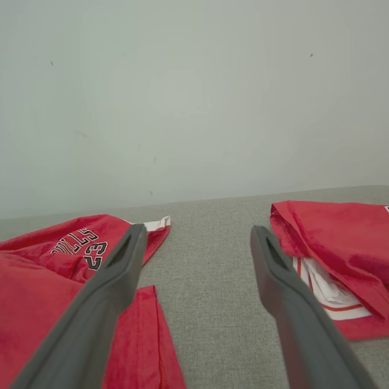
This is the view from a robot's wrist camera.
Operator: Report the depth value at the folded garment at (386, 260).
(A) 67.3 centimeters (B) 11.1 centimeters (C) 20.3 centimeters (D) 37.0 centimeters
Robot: (C) 20.3 centimeters
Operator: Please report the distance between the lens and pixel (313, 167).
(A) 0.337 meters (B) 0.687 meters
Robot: (B) 0.687 meters
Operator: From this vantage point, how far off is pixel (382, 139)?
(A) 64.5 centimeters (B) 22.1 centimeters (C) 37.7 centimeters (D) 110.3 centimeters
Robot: (A) 64.5 centimeters
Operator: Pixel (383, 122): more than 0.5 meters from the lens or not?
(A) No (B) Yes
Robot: (B) Yes
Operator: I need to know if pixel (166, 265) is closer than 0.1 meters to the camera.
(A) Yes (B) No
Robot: (B) No
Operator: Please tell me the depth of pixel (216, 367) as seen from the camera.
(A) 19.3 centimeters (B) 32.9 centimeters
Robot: (A) 19.3 centimeters
